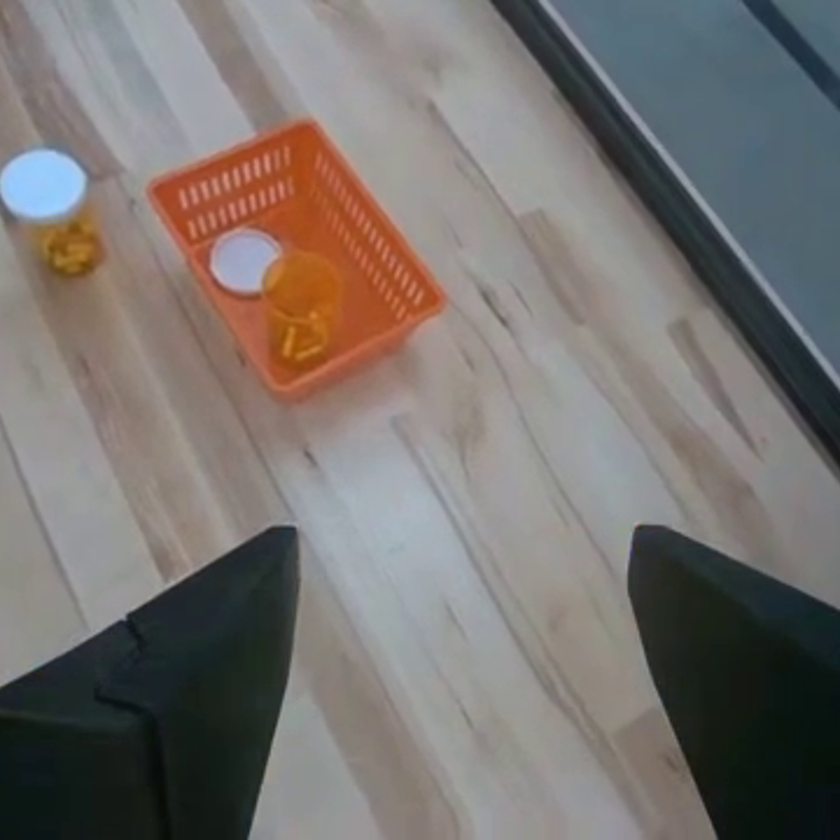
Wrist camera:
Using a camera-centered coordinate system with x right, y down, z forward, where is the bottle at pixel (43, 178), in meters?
(-0.193, -0.135, 0.412)
